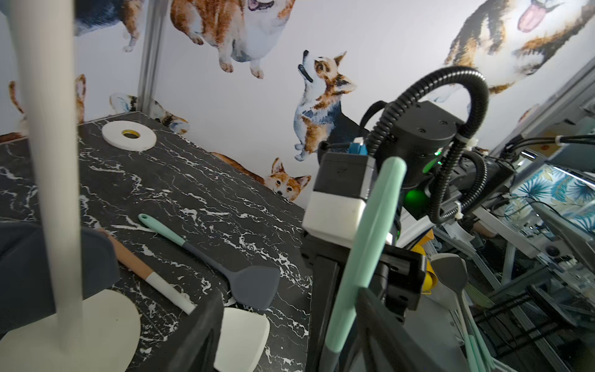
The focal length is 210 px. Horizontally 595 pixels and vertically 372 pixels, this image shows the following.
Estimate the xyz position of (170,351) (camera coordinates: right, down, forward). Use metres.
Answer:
(-0.033, 0.044, 0.058)

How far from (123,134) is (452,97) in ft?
2.925

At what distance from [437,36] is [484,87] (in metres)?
0.523

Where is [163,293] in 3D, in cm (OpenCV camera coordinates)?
(-21.2, 17.5, 34.6)

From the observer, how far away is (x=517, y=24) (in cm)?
46.8

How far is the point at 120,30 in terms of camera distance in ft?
1.769

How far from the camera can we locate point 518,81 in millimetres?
509

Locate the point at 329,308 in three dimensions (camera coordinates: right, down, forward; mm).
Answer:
(26, 82, 143)

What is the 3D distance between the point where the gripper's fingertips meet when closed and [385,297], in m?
0.098

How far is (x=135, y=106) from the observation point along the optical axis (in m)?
0.708

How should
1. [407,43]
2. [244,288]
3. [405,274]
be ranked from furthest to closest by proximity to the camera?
[407,43] → [244,288] → [405,274]

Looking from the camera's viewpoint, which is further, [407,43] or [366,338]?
[407,43]

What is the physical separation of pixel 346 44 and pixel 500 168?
439 mm

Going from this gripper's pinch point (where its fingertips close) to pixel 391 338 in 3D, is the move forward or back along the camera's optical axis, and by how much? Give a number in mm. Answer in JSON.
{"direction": "back", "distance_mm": 28}

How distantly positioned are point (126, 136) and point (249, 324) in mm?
557

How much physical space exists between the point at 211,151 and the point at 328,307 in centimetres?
72.7

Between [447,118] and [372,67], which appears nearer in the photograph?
[447,118]

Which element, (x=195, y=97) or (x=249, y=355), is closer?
(x=249, y=355)

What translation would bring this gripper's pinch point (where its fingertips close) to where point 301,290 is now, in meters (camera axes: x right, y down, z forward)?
(0.026, 0.196, 0.408)

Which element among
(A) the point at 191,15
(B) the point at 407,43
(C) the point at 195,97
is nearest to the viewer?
(B) the point at 407,43

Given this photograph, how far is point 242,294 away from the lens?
407 mm

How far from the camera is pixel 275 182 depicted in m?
0.780

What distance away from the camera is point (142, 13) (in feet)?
1.875

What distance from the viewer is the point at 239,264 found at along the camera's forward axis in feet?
1.531

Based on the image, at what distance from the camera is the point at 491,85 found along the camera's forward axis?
1.712 ft

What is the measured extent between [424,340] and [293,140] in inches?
26.19

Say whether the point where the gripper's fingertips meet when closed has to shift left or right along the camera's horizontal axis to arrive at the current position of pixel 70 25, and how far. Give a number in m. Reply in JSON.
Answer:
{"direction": "left", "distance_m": 0.103}
